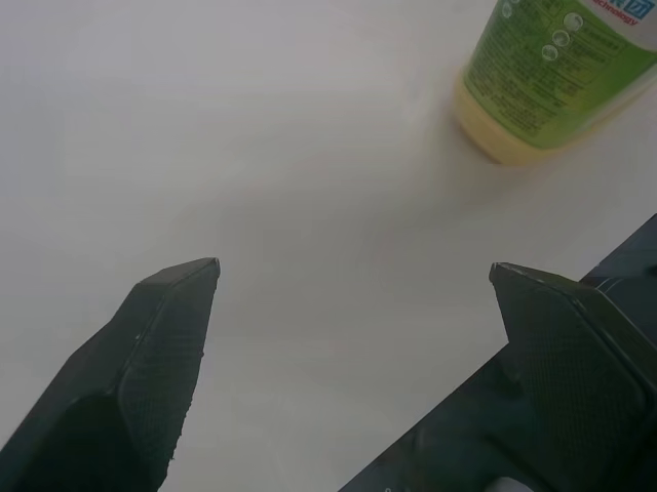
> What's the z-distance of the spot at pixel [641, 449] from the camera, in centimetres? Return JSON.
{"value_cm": 5.7}
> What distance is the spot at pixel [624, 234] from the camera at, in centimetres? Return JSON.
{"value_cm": 22.0}
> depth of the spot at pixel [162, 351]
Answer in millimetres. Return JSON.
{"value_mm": 68}
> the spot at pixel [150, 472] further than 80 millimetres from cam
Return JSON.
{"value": false}
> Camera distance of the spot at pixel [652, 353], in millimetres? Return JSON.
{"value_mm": 61}
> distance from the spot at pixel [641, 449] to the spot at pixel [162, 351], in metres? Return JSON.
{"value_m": 0.074}
